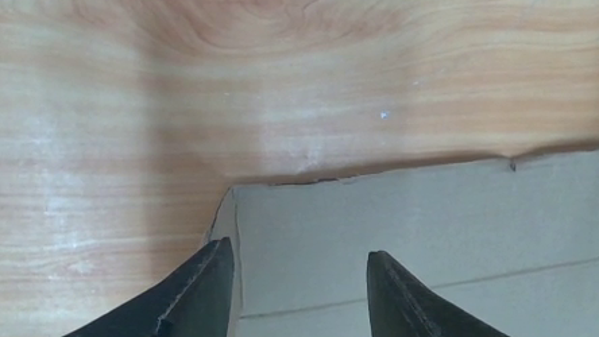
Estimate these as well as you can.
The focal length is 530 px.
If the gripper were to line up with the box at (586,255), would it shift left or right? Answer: right
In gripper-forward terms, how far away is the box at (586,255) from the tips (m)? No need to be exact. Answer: 0.06 meters
